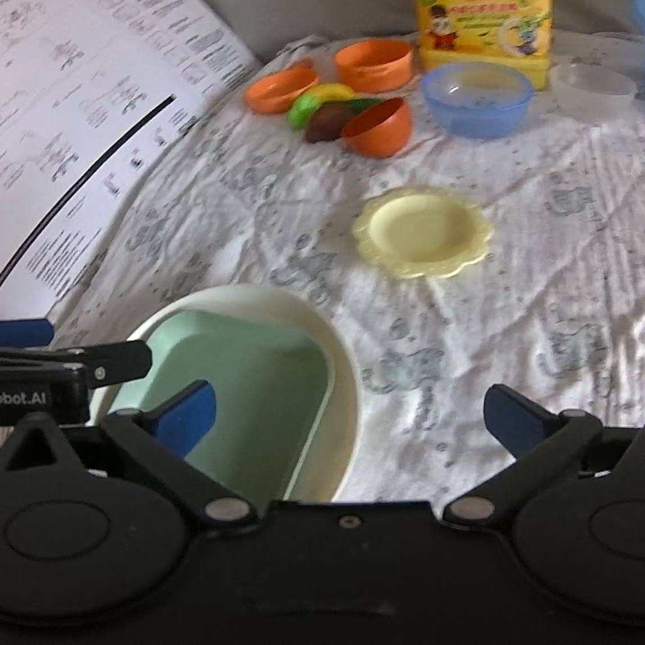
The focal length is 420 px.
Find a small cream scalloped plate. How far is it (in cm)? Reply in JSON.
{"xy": [411, 230], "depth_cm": 29.8}
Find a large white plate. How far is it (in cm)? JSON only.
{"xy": [265, 304], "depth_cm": 26.7}
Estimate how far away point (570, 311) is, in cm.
23.6
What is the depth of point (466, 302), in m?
0.26
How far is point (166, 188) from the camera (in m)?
0.41
